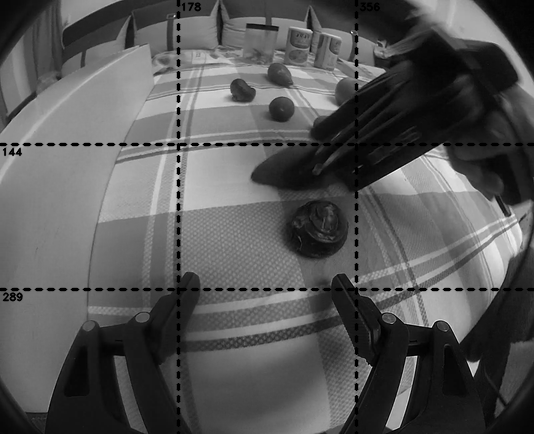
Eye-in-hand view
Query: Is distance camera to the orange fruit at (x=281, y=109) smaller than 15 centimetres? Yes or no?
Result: no
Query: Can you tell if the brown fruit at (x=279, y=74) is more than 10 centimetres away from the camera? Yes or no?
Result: yes
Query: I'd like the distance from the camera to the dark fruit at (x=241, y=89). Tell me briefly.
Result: Close to 24.0 centimetres.
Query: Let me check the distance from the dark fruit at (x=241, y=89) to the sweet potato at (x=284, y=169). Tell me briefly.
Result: roughly 16.9 centimetres
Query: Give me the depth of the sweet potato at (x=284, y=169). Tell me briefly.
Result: Looks like 15.7 centimetres.
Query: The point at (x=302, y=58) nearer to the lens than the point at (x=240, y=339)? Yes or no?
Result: no
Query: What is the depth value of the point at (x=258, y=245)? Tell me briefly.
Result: About 13.9 centimetres from the camera.
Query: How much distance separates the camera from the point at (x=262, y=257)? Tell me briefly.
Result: The camera is 13.4 centimetres from the point at (x=262, y=257).
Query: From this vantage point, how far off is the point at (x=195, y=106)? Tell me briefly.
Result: About 25.0 centimetres from the camera.
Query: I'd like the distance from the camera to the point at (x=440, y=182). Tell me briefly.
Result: Depth: 21.7 centimetres.
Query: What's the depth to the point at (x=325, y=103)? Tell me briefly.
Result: Maybe 29.4 centimetres.
